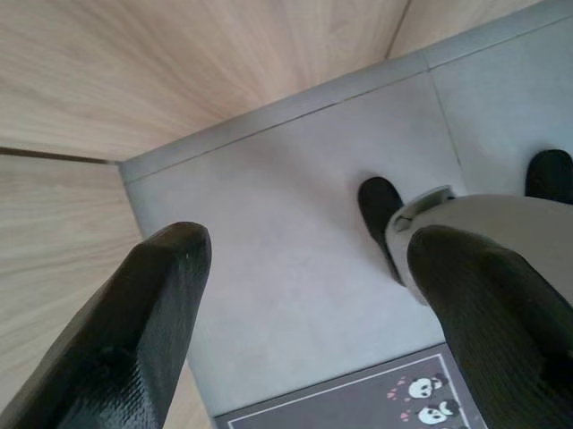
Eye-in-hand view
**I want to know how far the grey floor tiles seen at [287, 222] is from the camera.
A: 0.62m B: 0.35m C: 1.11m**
A: 0.62m

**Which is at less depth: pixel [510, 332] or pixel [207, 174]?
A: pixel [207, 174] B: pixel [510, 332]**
B: pixel [510, 332]

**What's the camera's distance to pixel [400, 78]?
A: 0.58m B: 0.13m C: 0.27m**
A: 0.58m

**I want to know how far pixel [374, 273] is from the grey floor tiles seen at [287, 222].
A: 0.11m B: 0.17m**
B: 0.17m

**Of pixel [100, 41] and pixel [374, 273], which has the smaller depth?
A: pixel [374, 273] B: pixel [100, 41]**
B: pixel [100, 41]

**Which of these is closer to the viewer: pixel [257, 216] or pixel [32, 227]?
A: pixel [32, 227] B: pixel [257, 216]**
A: pixel [32, 227]

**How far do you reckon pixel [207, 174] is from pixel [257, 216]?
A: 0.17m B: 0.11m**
B: 0.11m

